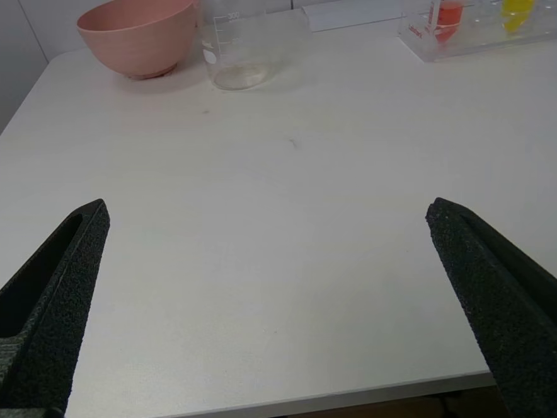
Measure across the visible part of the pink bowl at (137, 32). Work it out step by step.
Physical size ≈ 12.8 cm
Edge pixels: (83, 39), (193, 39)
Size in the image = 193 − 83 = 110 px
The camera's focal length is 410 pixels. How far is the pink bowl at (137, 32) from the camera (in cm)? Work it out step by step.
Depth = focal length × physical size ÷ size in the image = 410 × 12.8 ÷ 110 = 47.7 cm
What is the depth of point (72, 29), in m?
0.628
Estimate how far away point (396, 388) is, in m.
0.210
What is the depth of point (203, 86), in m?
0.468
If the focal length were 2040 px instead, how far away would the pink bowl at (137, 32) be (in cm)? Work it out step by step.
Depth = focal length × physical size ÷ size in the image = 2040 × 12.8 ÷ 110 = 237.4 cm
